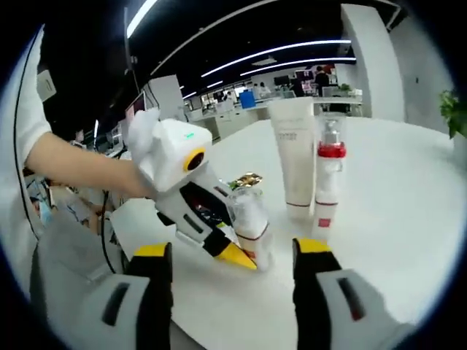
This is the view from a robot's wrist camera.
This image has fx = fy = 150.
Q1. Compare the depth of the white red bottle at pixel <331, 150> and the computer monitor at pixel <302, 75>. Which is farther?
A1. the computer monitor

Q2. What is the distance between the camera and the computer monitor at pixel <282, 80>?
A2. roughly 413.1 cm

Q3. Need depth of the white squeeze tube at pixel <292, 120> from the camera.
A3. roughly 16.6 cm

